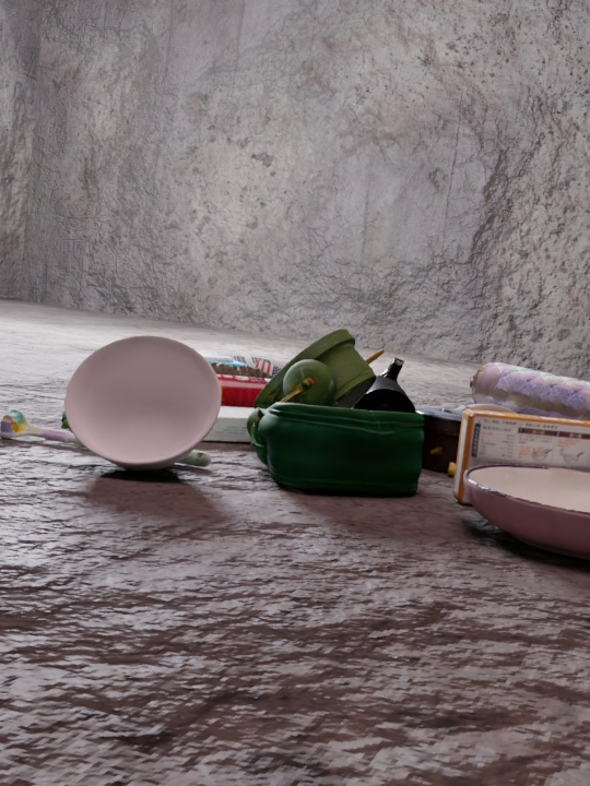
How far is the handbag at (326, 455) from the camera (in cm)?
83.1
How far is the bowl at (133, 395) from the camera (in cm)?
79.9
